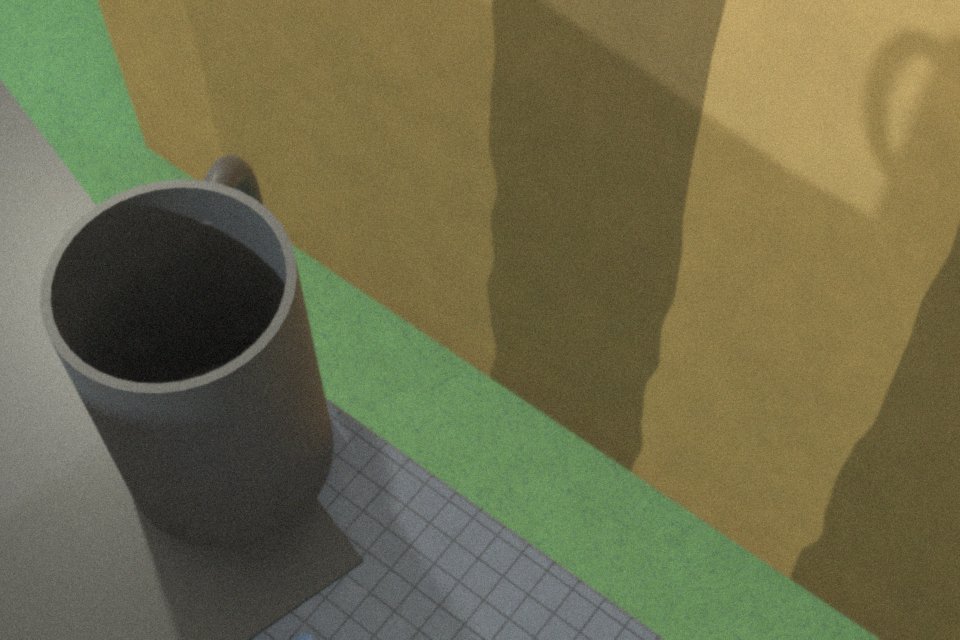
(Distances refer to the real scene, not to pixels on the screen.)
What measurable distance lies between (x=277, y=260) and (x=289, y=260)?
0.024 metres

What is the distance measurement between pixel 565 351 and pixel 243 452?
749mm

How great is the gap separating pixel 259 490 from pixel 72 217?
0.546 ft

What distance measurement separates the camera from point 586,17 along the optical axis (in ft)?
2.738

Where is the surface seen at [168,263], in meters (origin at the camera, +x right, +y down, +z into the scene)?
(-0.101, -0.018, 0.454)

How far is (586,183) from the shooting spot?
962 mm

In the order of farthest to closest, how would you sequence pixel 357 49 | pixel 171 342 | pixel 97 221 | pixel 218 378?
pixel 357 49, pixel 171 342, pixel 97 221, pixel 218 378

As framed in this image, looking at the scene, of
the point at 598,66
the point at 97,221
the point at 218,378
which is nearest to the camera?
the point at 218,378

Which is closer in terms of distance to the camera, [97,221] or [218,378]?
[218,378]

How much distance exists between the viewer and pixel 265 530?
476 mm

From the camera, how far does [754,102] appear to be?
0.791m

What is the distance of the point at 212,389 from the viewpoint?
1.282 ft

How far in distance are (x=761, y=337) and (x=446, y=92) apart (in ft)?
0.919

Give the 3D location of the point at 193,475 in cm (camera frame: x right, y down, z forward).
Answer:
(-8.8, 4.8, 43.0)

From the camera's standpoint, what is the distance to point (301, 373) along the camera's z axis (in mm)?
428

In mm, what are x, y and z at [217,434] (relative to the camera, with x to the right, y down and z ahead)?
(-77, 34, 412)

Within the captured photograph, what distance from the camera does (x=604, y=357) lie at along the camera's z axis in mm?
1125

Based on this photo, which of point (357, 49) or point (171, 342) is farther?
point (357, 49)

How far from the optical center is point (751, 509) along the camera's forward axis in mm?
1147

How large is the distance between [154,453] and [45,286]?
0.059 metres

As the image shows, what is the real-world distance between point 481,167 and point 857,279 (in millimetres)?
311

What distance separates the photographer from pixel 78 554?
478mm

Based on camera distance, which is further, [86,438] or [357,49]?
[357,49]
